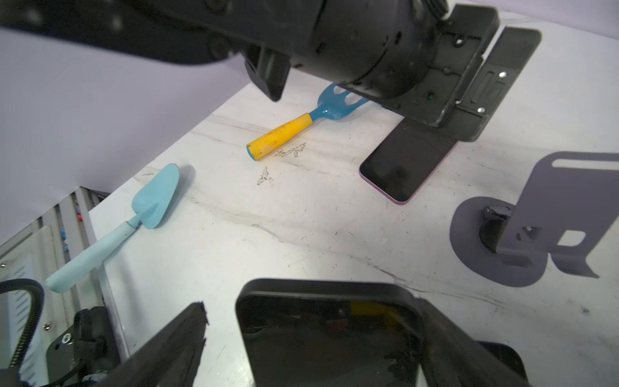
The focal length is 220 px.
Q: Is it true that advancing the gripper 3 cm would make its fingertips overshoot the bent sheet-metal phone stand located at x=553, y=214?
A: no
Q: Is the deep-blue three-pronged plastic rake located at x=284, y=132 farther from the gripper's fingertips than 45 cm, taking the shortest straight path?
A: no
Q: Would a robot that picked up the black slab phone located at x=328, y=341 and carried it to the bent sheet-metal phone stand located at x=553, y=214 need to move it farther from the camera or closer to the camera?
A: farther
Q: The plastic trowel located at x=135, y=220 is the target. Does the bent sheet-metal phone stand located at x=553, y=214 need to go farther from the camera or closer to it to reach it? Answer with one word.
A: farther
Q: Which way in the frame, right or left, does the bent sheet-metal phone stand located at x=553, y=214 need to be nudged to align with the gripper?
A: left
